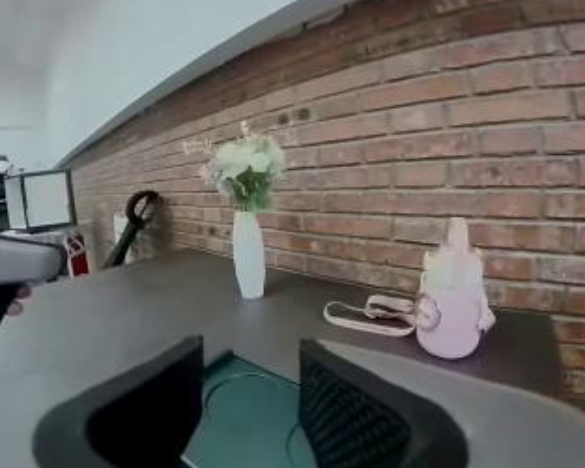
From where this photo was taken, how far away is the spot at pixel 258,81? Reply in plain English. 766 millimetres.
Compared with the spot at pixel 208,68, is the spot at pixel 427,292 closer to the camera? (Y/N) Y.
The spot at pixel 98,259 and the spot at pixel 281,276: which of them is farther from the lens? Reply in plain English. The spot at pixel 98,259 sits farther back.
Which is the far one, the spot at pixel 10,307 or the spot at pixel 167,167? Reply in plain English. Farther: the spot at pixel 167,167
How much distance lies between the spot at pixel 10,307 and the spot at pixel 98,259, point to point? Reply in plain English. My estimate is 2767 millimetres.
